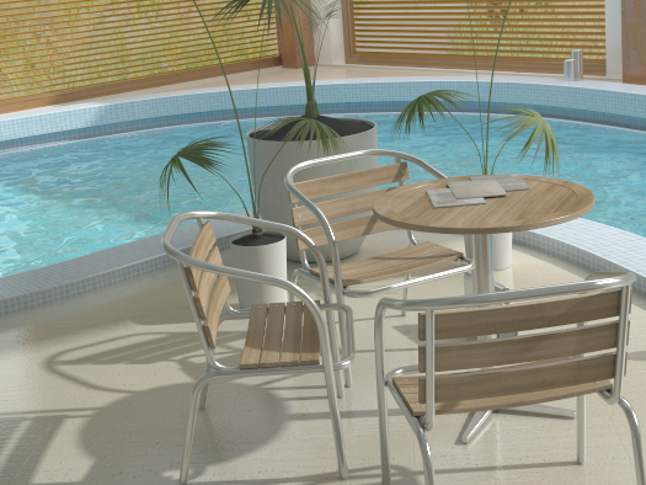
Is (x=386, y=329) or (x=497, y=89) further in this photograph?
(x=497, y=89)

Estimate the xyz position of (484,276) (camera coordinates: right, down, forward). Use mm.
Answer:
(520, 108, 3555)

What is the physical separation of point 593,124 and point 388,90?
2.32m

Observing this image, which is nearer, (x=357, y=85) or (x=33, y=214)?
(x=33, y=214)

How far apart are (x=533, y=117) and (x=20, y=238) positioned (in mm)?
4010

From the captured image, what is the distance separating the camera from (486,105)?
430 inches

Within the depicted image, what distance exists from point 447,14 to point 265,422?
967 centimetres

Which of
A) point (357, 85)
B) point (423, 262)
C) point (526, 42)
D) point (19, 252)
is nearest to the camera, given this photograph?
point (423, 262)

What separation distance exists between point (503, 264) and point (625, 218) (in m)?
1.97

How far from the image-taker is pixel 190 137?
10.9 metres

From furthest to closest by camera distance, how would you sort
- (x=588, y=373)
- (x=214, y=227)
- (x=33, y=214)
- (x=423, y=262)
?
(x=33, y=214), (x=214, y=227), (x=423, y=262), (x=588, y=373)

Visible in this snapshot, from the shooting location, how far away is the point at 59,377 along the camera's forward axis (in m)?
4.24

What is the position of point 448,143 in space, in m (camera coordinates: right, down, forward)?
(1.10, -0.87, 9.55)

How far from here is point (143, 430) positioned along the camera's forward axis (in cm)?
373

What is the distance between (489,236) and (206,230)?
922mm

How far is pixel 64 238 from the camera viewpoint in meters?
7.33

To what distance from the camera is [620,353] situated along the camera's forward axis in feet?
9.10

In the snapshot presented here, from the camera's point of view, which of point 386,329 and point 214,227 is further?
point 214,227

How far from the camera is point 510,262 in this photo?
517cm

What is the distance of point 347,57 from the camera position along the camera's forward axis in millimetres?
13711

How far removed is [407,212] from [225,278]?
2.29ft

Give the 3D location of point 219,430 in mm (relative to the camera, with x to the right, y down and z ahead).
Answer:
(-346, 625, 3685)

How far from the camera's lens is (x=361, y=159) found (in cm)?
528
